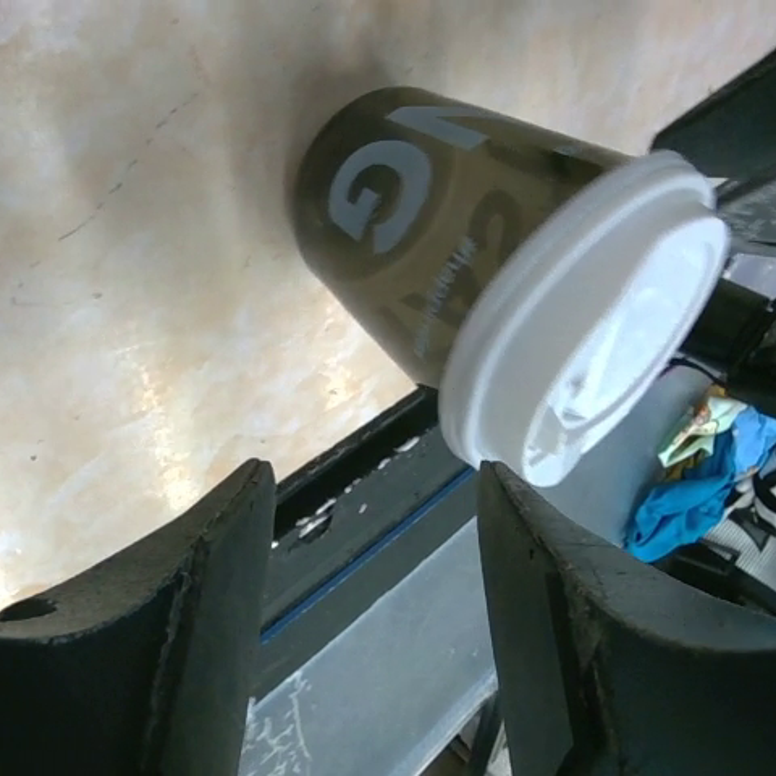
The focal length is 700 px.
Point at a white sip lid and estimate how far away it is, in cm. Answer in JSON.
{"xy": [574, 330], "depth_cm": 13.7}
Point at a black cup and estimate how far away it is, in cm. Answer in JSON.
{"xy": [435, 178], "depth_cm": 17.0}
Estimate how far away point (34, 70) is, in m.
0.14
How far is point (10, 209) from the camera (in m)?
0.16
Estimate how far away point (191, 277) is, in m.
0.20
